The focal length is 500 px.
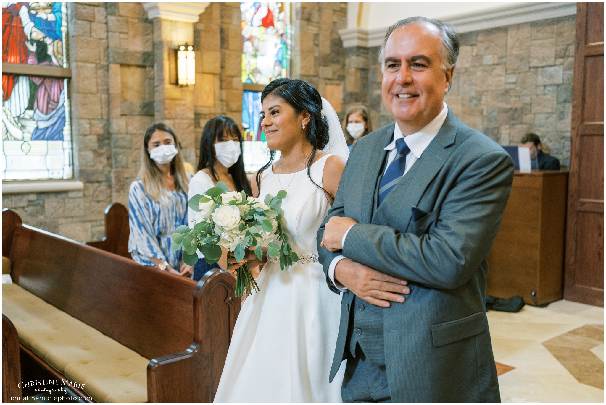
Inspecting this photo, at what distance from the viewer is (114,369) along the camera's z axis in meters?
2.42

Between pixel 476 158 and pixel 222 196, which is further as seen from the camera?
pixel 222 196

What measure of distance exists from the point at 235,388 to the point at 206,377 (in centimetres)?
36

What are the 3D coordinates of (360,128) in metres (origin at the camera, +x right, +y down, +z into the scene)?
(0.52, -0.67, 4.54)

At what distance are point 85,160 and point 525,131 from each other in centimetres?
502

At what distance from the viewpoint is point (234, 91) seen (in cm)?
650

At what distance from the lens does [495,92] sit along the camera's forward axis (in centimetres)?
613

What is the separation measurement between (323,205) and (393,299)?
0.68m

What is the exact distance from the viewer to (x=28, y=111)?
17.0ft

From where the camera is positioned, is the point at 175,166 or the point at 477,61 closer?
the point at 175,166

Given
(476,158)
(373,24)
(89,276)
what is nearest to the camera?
(476,158)

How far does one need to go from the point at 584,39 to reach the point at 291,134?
3.99 m

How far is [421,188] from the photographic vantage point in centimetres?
125

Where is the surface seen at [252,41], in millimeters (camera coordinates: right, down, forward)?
(-695, -2237, 6898)

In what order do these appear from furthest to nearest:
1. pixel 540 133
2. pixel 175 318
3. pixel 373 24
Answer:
pixel 373 24 > pixel 540 133 > pixel 175 318

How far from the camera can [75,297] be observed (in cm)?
323

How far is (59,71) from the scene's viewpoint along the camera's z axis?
209 inches

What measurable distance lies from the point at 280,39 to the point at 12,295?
16.3 ft

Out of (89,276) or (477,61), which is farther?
(477,61)

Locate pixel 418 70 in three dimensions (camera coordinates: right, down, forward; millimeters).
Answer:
(294, -336, 1263)

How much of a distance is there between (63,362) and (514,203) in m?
4.05

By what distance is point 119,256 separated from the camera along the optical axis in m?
2.84

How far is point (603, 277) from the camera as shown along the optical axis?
4.66 m
